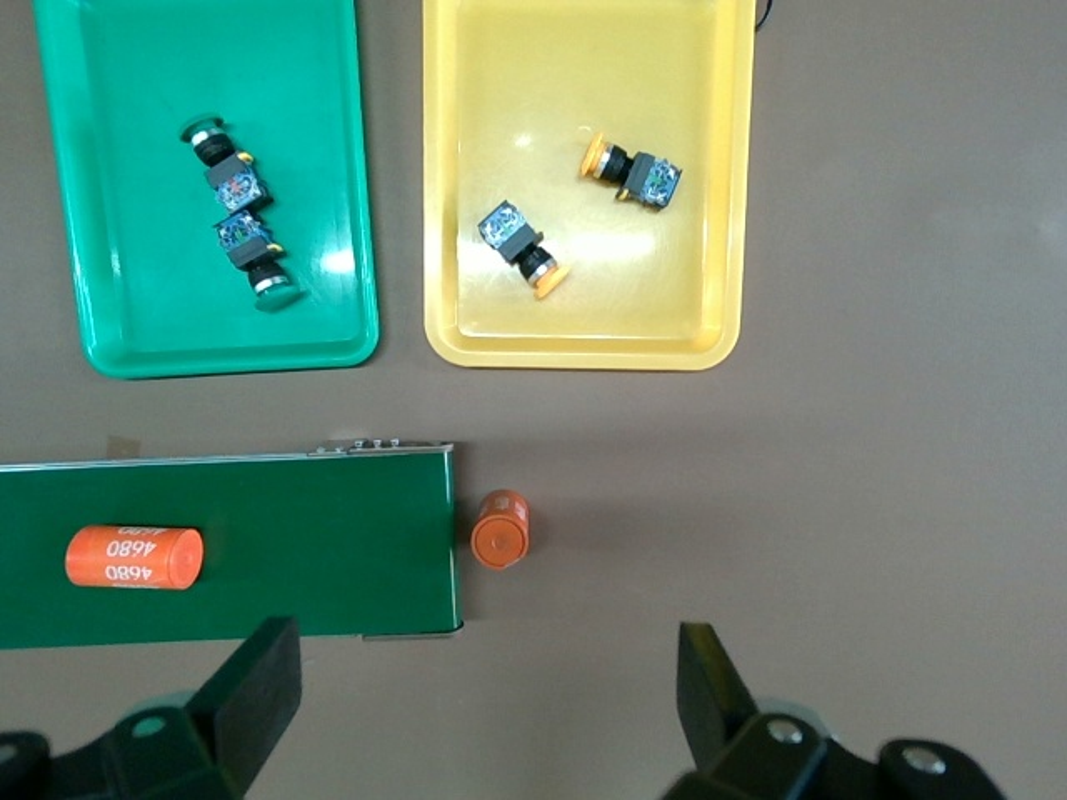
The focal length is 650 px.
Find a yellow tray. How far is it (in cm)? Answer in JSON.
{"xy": [530, 75], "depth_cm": 54.2}
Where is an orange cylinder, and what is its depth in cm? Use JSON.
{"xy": [117, 557], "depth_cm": 48.8}
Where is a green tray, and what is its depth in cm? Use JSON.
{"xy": [135, 67], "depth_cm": 53.9}
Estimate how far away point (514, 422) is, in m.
0.578
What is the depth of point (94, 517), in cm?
51.3
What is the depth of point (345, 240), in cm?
55.7
